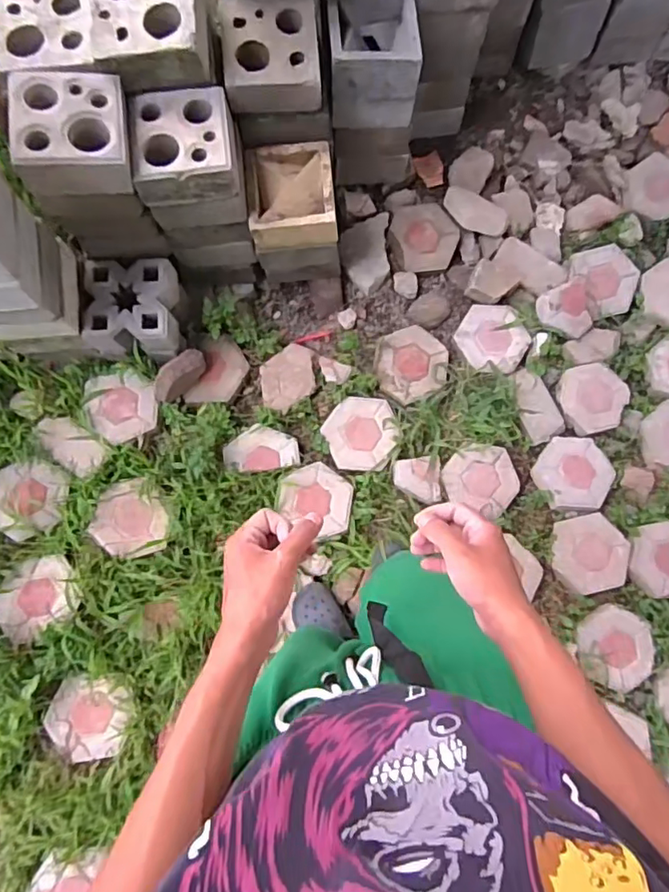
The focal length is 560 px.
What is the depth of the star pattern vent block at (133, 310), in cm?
139.0
